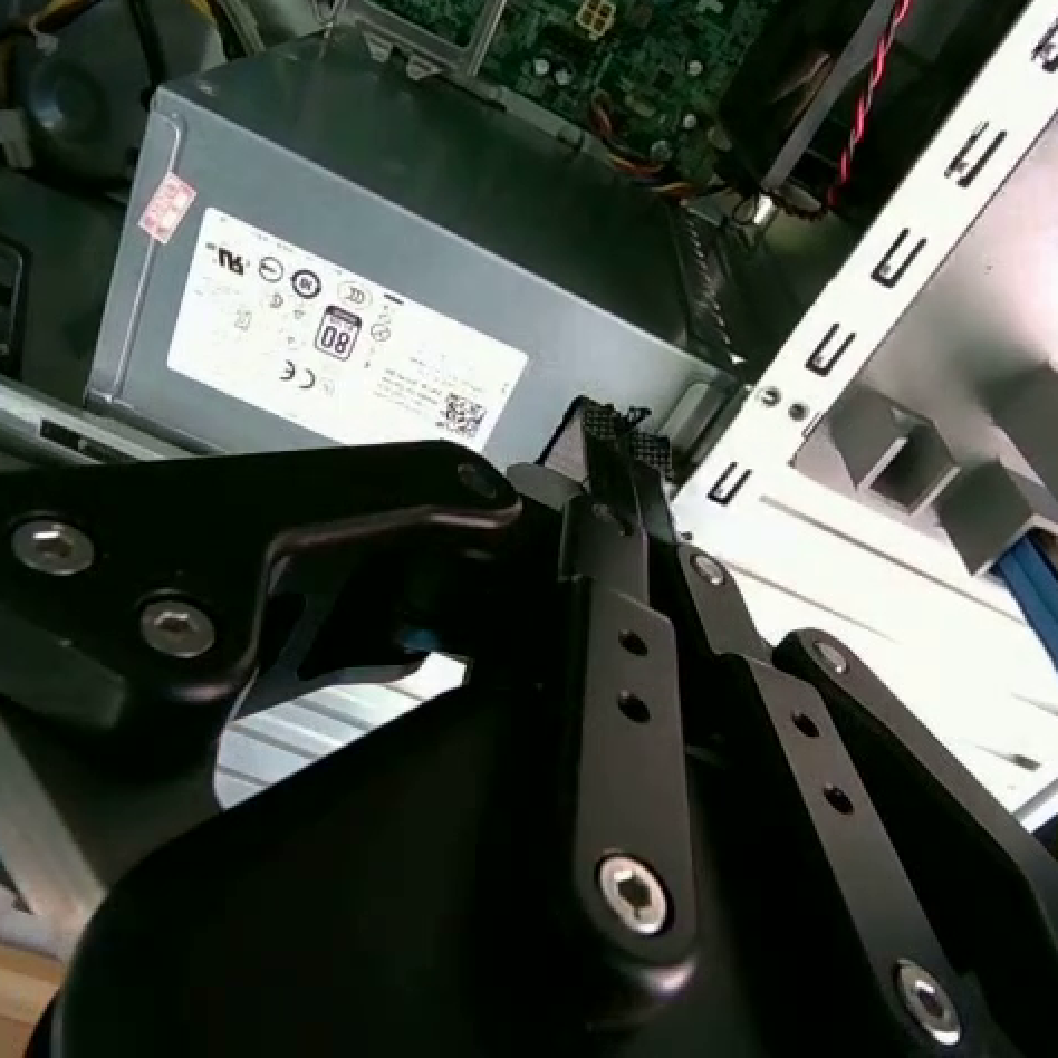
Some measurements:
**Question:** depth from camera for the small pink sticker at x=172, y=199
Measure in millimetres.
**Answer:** 188

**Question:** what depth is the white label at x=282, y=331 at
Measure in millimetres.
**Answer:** 204

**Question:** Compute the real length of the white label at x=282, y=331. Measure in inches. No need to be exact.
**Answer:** 3

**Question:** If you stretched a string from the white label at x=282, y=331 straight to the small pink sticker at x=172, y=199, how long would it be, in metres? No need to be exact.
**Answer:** 0.04

